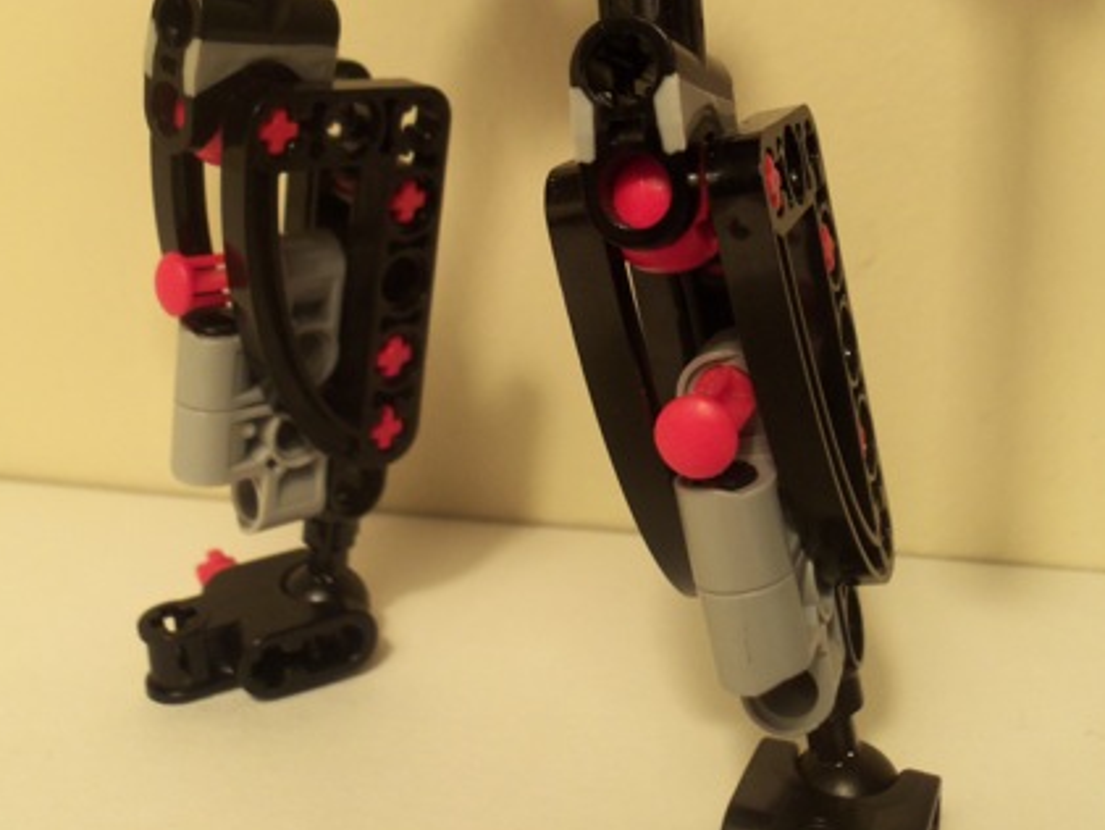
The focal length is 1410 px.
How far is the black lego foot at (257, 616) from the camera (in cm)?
15.9
